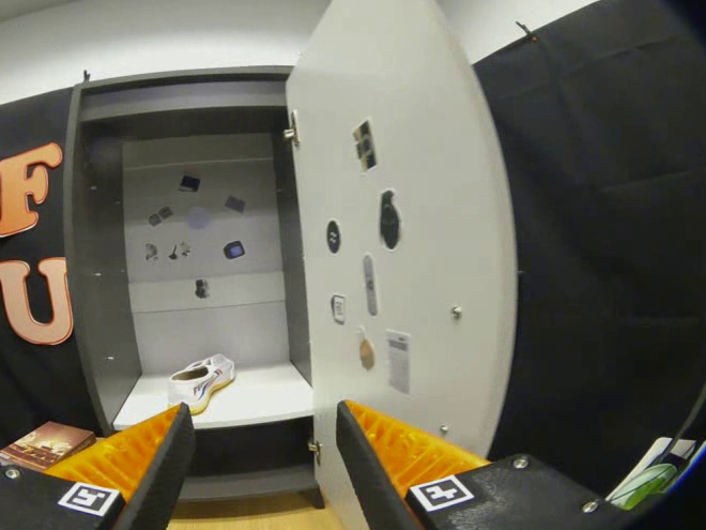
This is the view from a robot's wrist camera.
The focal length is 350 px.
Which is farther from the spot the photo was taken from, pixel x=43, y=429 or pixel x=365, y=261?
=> pixel x=43, y=429
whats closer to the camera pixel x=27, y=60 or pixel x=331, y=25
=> pixel x=331, y=25
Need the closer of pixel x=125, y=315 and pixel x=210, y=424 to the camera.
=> pixel x=210, y=424
